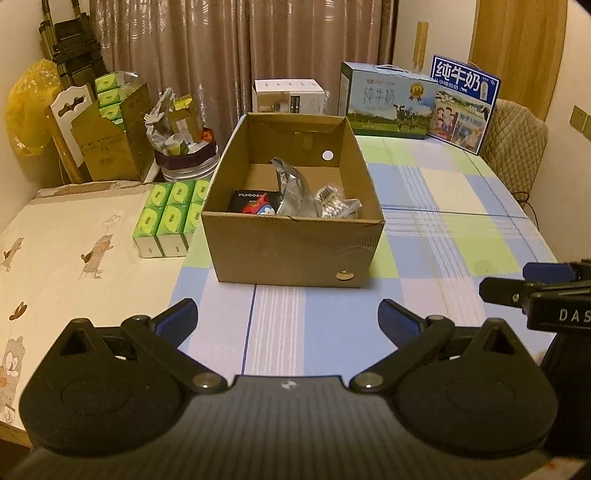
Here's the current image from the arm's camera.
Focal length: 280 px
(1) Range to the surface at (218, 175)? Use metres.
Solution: about 0.369 metres
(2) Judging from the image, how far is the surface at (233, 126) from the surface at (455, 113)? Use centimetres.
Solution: about 136.9 centimetres
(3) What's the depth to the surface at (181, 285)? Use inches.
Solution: about 15.0 inches
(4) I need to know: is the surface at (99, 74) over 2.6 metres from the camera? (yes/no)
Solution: no
